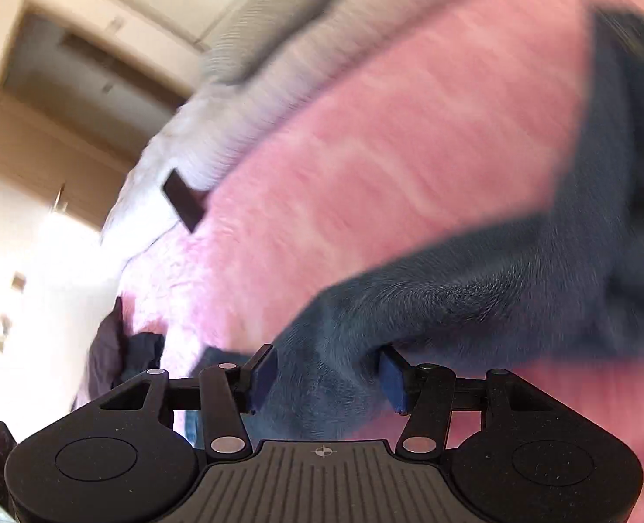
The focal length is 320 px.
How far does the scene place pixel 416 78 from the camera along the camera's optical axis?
39.4cm

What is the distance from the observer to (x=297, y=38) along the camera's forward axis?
0.495m

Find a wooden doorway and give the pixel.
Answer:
[62,84]

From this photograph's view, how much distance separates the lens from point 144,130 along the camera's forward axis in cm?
210.2

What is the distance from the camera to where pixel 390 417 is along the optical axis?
0.655ft

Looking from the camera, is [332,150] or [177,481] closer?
[177,481]

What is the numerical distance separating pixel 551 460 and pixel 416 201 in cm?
29.7

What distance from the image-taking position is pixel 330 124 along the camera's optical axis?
1.622ft

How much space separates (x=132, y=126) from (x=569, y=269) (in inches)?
105.84

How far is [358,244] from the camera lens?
351mm

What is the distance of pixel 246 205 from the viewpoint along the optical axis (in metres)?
0.576

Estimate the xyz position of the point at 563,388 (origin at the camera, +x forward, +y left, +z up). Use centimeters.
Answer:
(15.8, -15.9, -8.3)

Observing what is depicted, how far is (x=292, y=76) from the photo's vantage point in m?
0.527

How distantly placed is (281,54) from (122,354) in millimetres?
771

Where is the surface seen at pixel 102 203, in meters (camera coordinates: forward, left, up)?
(1.522, 1.245, 0.335)

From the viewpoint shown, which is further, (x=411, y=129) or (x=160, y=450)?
(x=411, y=129)

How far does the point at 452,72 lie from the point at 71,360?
5.512ft

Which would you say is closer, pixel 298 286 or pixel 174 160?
pixel 298 286
